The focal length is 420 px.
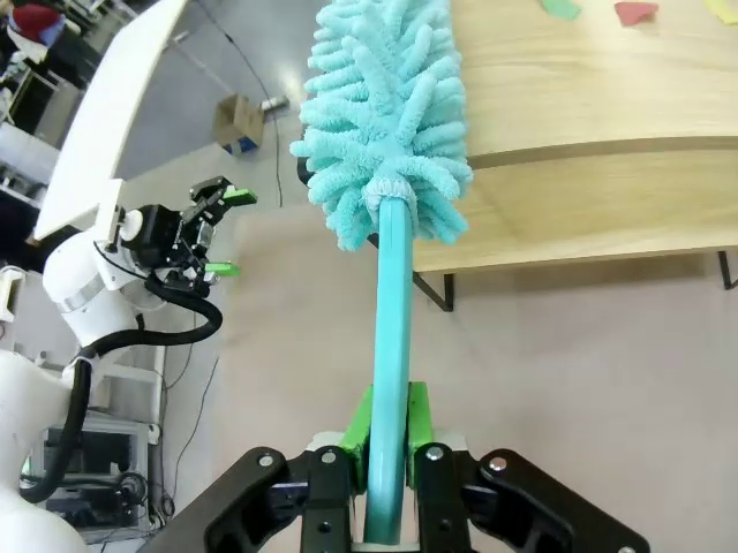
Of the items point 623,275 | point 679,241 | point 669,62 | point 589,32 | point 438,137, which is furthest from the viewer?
point 623,275

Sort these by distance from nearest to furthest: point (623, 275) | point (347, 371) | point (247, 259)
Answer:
point (623, 275) < point (347, 371) < point (247, 259)

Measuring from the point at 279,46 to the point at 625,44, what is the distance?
2335mm

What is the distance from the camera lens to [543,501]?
0.268ft

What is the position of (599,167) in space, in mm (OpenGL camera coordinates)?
(229, 115, -343)

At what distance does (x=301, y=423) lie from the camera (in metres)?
0.624

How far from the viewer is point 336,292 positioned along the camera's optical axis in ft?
2.150

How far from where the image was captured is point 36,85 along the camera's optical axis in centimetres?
251.6

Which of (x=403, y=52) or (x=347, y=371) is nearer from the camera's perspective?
(x=403, y=52)

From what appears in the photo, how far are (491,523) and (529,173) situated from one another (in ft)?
1.181

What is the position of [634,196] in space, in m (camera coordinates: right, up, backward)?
(0.251, 0.083, -0.318)

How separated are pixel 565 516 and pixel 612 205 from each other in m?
0.337

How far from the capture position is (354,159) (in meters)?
0.141

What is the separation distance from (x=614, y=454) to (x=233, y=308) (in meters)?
0.657

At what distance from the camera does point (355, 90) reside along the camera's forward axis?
14.7 centimetres

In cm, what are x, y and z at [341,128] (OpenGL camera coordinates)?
(-0.6, 6.0, -15.1)

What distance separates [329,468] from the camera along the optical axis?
99 mm

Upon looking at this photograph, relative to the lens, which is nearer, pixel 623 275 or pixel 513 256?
pixel 513 256

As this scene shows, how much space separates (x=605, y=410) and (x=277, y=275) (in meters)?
0.552

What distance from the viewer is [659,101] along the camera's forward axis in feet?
0.549

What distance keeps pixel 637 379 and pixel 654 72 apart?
36.6 centimetres

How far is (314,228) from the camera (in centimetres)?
71.0

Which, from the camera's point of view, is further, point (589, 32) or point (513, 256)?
point (513, 256)
